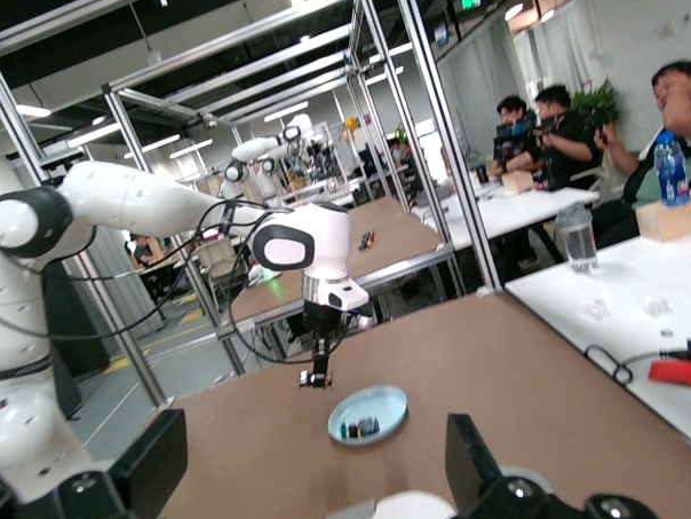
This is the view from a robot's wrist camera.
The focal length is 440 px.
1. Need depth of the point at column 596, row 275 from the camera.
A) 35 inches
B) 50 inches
B
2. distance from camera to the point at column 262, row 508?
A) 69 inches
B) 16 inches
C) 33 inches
C
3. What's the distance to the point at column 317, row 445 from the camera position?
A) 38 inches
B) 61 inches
A
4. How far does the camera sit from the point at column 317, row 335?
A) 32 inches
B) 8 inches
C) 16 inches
A
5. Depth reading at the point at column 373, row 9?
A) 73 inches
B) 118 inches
A
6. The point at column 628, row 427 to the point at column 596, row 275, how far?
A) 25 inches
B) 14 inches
A
